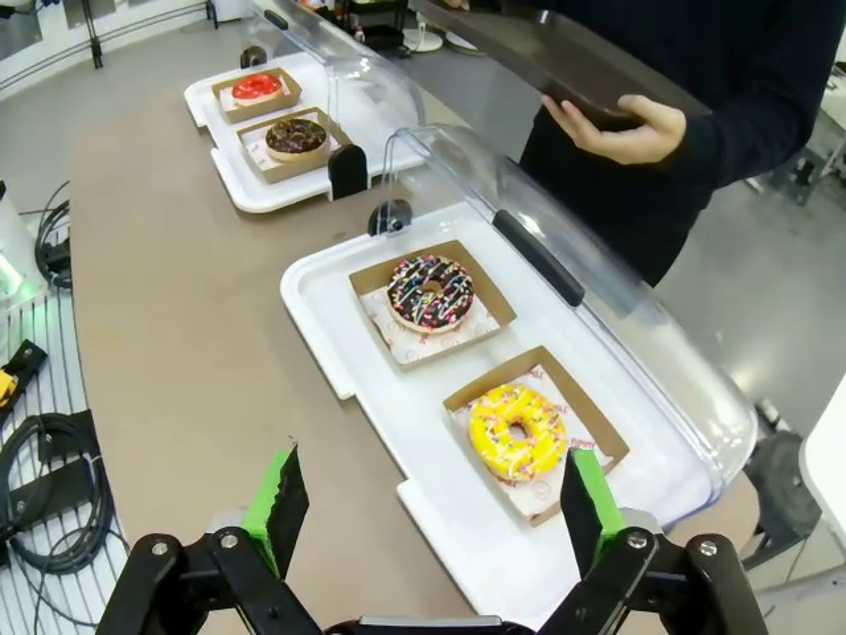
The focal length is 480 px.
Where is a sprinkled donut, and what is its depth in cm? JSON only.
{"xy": [430, 287], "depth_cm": 51.4}
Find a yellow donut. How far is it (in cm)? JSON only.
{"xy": [516, 459], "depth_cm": 40.7}
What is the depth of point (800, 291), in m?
1.977
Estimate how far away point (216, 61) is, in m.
2.514
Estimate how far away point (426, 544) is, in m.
0.394
